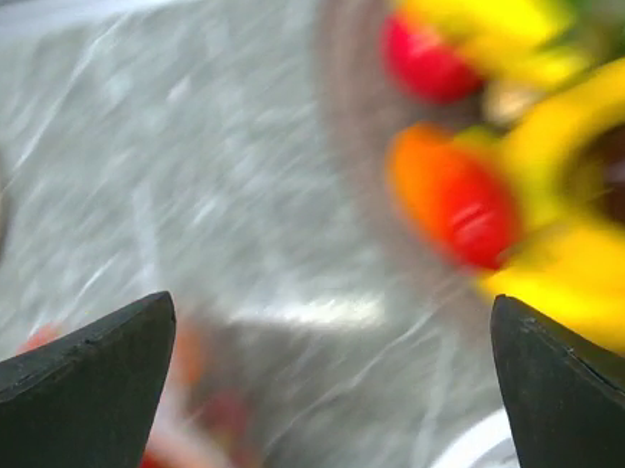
Camera-to-pixel <15, 203> range? Roughly is fine.
541 millimeters
In terms of distance to the camera, which is greater: pixel <496, 439> or pixel <354, 209>?
Pixel <354, 209>
how far away is pixel <95, 272> from the camera in this shot
Roughly is fine.
504 millimeters
How far away does pixel <509, 75> sit from the point where this was shot? Roughly is fine.
265 millimeters
Please verify whether the lens is less than 150 millimeters from pixel <560, 252>.
No
Estimate the distance that separates pixel <509, 75> and pixel <560, 252>. Roughly is fine.
107 millimeters
